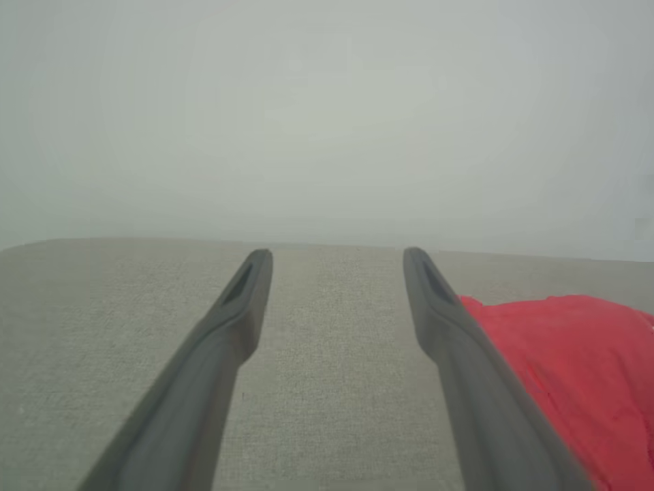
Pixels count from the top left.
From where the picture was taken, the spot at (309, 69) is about 50.1 cm away.
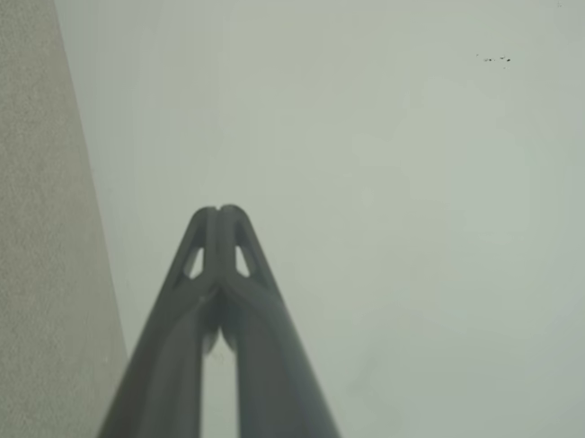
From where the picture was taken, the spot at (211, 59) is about 54.6 cm away.
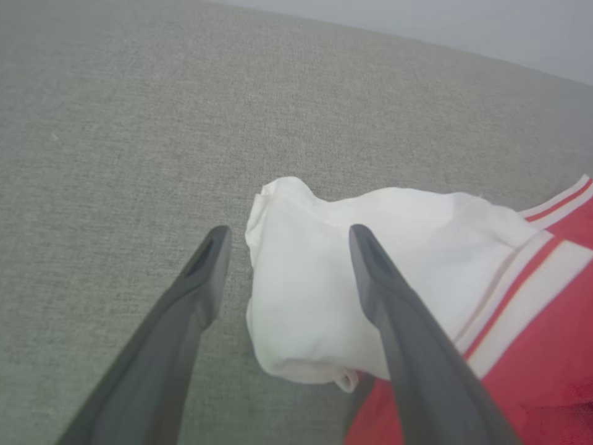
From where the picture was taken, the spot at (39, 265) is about 13.3 cm away.
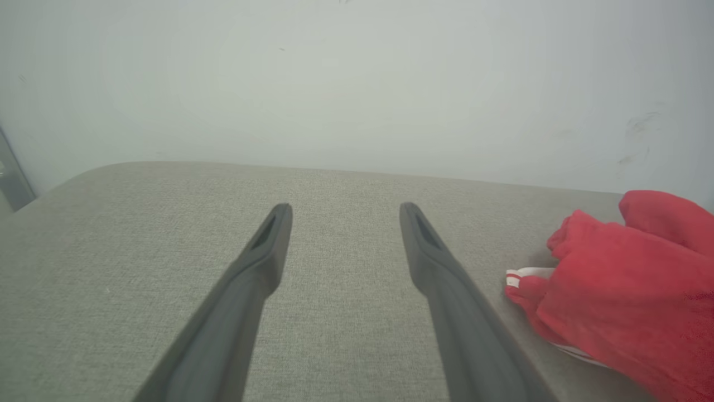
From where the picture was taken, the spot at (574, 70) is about 54.2 cm away.
